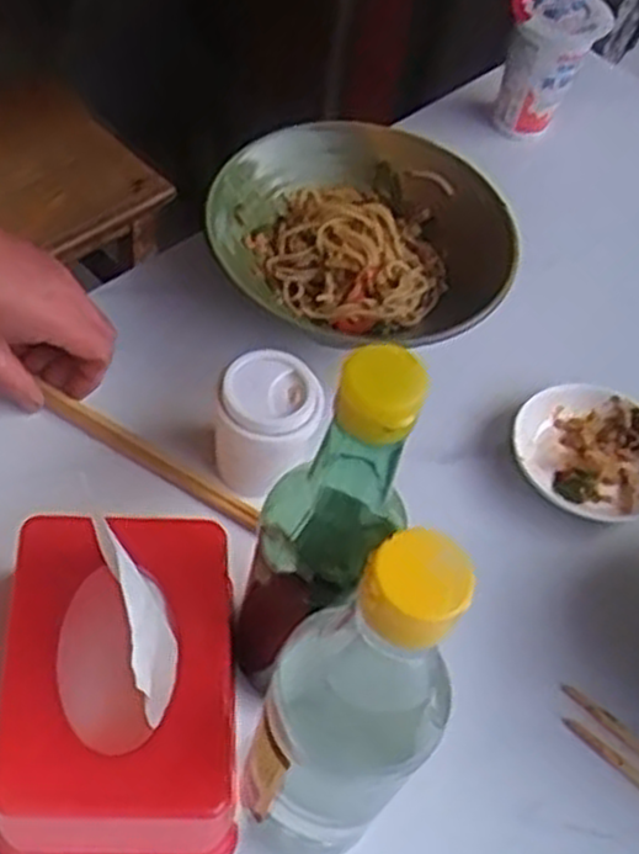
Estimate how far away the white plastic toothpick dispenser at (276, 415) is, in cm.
55.0
